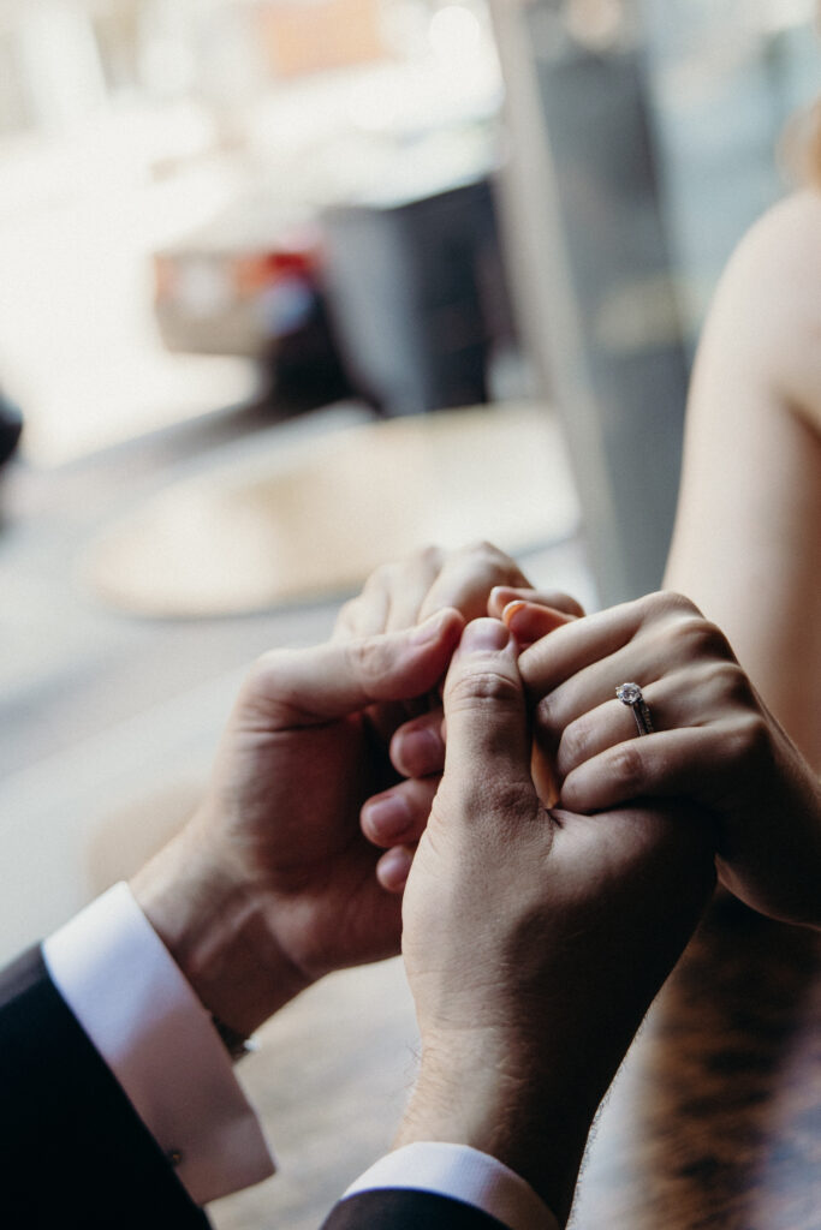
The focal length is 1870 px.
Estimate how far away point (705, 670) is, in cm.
43.8
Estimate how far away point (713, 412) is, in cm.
63.1
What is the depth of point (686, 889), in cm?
42.0
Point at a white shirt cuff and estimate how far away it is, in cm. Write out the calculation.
Position in the image: (159, 1043)
Edges: (83, 911), (241, 1186)
Size in pixels = sqrt((241 - 83)^2 + (1186 - 911)^2) = 317 px
Real size: about 9.0 cm
Depth = focal length * real size / size in pixels = 1870 * 9.0 / 317 = 53.1 cm
